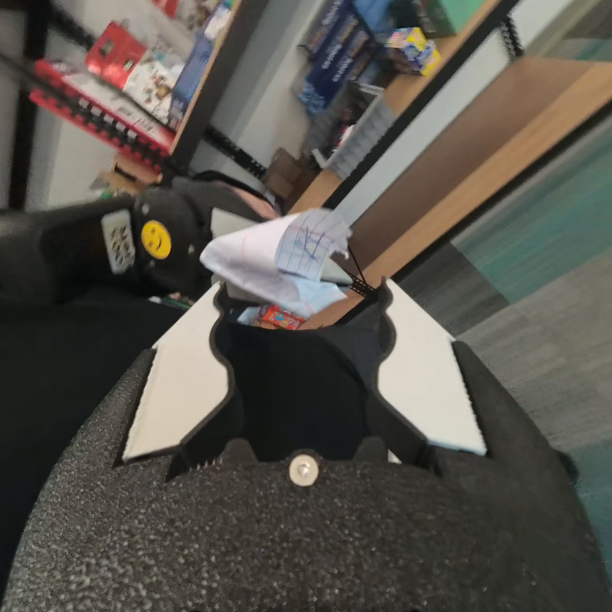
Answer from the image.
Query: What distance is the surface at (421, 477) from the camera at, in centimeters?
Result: about 5.1 centimeters
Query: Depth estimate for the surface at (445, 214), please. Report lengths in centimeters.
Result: about 124.1 centimeters
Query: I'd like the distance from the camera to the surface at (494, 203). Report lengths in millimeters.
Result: about 1152 millimeters
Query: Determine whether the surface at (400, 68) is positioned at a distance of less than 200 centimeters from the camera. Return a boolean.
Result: true
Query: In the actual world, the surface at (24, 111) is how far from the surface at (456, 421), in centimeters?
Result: about 188.2 centimeters
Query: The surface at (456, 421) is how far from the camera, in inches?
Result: about 2.6 inches
